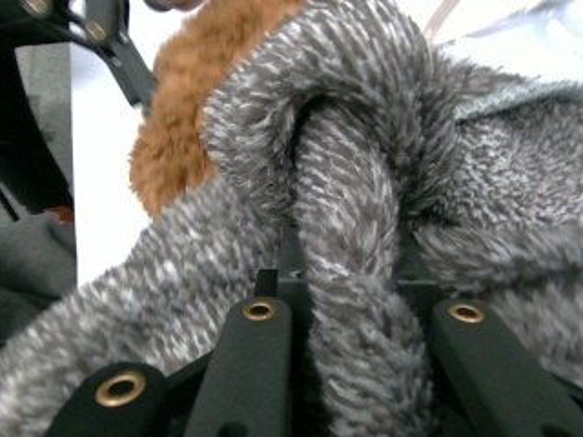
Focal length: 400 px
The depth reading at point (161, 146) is 17.5 cm.
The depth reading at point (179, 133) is 17.1 cm.
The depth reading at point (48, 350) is 8.7 cm.
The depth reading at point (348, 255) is 7.4 cm.
